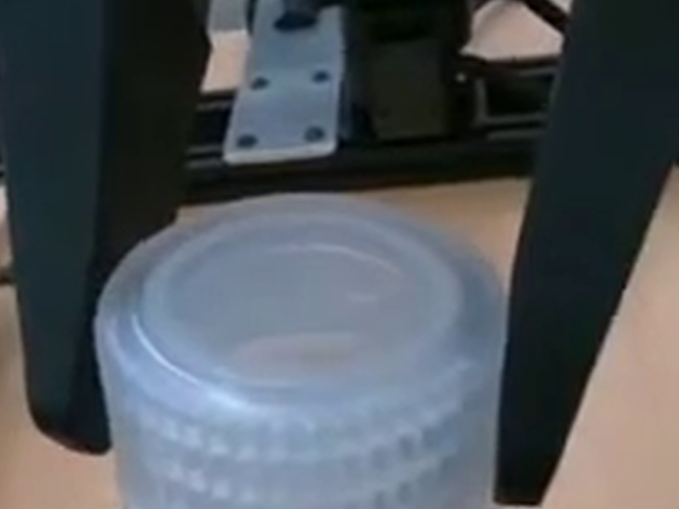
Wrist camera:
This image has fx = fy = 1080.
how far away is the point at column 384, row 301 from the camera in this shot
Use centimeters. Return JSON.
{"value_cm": 8.4}
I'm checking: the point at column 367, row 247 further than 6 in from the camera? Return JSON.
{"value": false}
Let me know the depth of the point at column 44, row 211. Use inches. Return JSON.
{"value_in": 3.3}
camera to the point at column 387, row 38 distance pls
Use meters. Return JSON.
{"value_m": 0.471}
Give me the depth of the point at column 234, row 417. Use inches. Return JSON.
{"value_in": 2.9}
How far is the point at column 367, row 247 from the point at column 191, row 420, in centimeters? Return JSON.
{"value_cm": 2.2}
